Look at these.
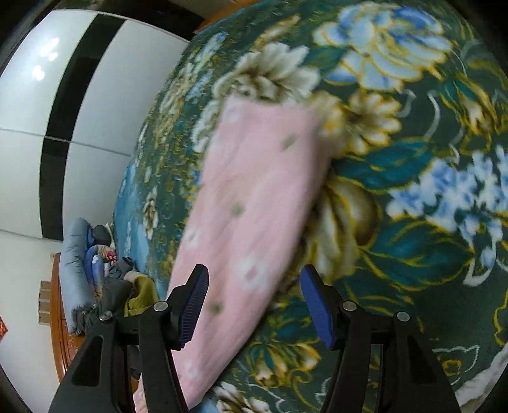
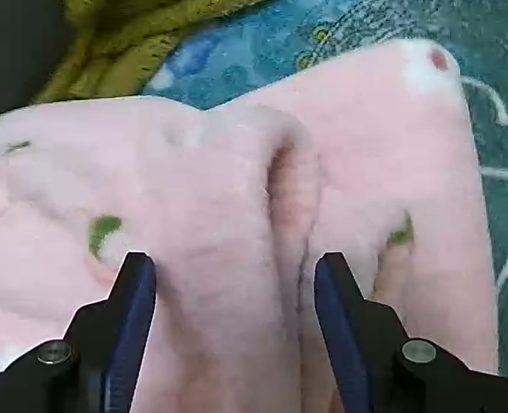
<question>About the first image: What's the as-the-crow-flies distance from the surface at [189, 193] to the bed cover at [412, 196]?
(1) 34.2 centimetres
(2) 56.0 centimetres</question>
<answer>1</answer>
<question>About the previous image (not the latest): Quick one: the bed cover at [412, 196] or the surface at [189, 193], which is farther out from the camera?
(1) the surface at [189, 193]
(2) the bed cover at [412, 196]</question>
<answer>1</answer>
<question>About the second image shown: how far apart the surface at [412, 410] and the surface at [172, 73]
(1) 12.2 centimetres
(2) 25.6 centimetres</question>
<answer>2</answer>
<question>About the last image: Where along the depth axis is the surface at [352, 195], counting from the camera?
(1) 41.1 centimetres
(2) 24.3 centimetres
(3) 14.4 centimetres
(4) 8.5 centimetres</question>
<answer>3</answer>
